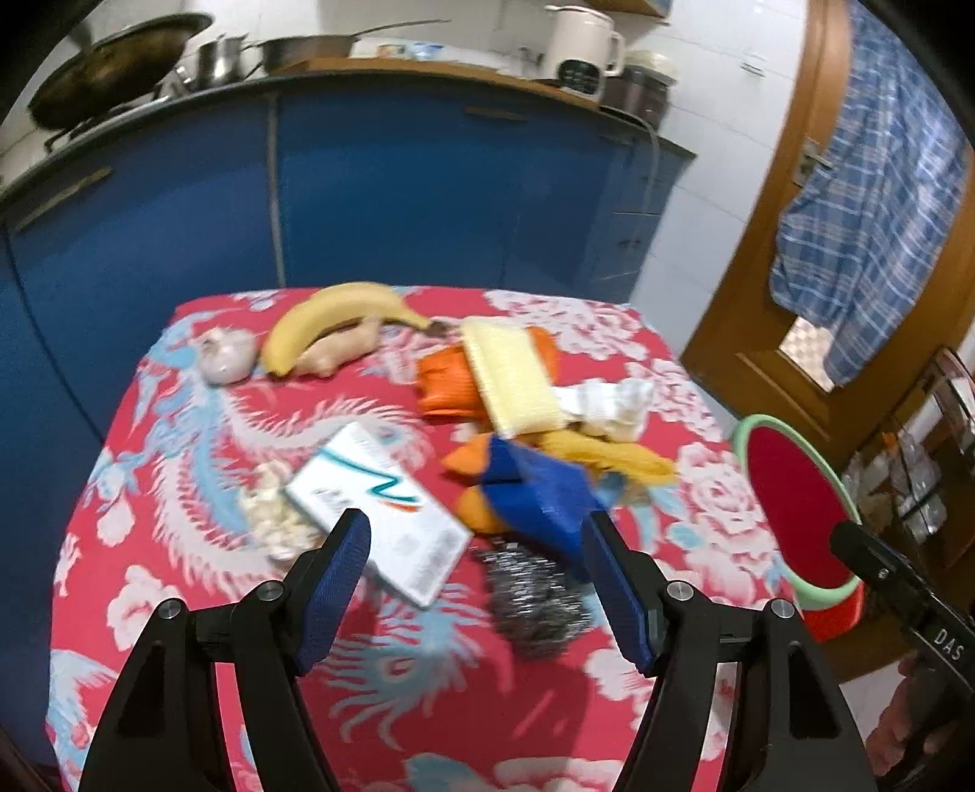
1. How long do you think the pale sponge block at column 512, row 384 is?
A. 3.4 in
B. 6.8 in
A. 3.4 in
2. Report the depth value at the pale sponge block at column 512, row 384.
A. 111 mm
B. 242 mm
B. 242 mm
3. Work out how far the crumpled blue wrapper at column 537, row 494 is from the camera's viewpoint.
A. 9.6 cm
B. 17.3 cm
B. 17.3 cm
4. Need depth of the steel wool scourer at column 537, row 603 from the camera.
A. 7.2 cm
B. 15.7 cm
B. 15.7 cm
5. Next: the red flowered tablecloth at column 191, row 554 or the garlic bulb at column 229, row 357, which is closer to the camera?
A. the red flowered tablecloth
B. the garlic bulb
A. the red flowered tablecloth
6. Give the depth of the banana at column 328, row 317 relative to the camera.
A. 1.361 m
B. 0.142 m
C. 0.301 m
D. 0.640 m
C. 0.301 m
